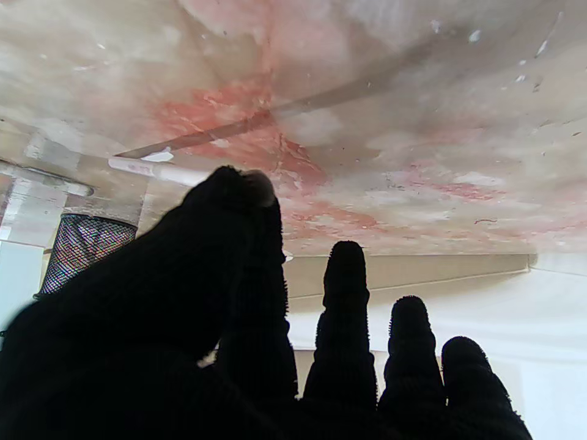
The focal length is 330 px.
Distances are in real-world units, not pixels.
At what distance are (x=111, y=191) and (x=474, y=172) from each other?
0.29 metres

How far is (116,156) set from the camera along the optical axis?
23.0cm

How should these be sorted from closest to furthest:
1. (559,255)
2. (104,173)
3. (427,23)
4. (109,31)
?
(427,23), (109,31), (104,173), (559,255)

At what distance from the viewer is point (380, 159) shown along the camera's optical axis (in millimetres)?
189

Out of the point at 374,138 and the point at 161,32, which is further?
the point at 374,138

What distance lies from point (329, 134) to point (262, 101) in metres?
0.04

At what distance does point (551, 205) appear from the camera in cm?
23.3

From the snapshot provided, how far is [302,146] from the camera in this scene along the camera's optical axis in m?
0.18

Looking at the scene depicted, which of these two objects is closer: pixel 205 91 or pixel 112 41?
pixel 112 41

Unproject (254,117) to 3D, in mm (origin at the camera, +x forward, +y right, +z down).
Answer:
(161, -18, -48)

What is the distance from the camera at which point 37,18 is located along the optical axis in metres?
0.12

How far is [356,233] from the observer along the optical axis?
386 millimetres

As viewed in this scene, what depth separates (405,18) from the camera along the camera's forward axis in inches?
3.75

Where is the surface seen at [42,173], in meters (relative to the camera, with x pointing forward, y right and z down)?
(0.283, -0.198, -0.036)

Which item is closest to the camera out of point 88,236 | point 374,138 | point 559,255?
point 374,138

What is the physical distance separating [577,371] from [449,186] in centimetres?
28.4

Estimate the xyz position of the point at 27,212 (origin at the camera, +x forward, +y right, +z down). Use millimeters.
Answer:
(442, -326, -8)

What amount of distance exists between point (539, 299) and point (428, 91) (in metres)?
0.37

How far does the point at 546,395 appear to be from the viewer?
1.067 feet

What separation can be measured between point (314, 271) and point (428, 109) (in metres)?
0.43

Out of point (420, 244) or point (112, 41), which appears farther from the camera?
point (420, 244)

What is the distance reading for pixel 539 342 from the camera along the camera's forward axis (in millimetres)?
348

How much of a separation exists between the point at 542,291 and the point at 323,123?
1.240ft
